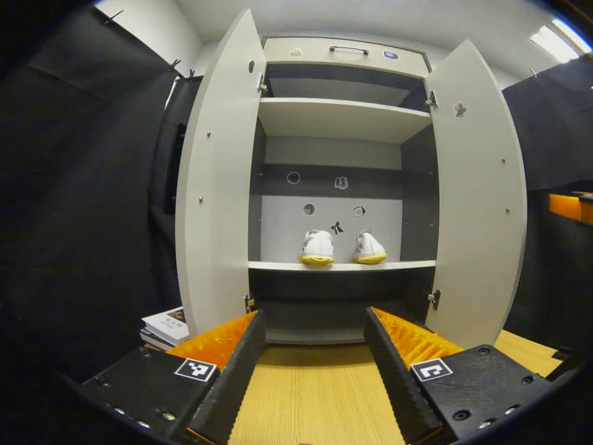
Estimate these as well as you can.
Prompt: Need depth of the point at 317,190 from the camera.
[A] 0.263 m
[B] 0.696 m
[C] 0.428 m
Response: B

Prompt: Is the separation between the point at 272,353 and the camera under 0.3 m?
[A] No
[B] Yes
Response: A

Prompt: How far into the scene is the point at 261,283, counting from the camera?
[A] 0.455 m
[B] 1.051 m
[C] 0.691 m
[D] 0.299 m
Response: C

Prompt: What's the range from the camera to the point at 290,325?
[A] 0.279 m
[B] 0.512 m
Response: B

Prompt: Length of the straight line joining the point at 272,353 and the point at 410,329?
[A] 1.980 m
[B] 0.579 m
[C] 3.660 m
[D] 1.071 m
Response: B

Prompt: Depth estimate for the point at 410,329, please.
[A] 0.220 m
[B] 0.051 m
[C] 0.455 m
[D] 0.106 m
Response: D

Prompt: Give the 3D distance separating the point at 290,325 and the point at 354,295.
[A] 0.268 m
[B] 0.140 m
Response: A

